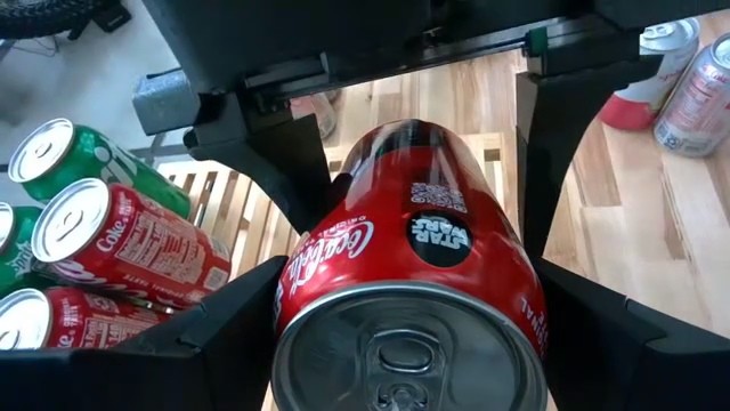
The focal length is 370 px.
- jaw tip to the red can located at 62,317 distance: 19.0 cm.
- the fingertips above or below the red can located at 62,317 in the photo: Above.
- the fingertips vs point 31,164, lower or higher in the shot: Lower.
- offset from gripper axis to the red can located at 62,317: 16.8 cm left, 6.2 cm down.
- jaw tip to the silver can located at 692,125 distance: 43.8 cm.
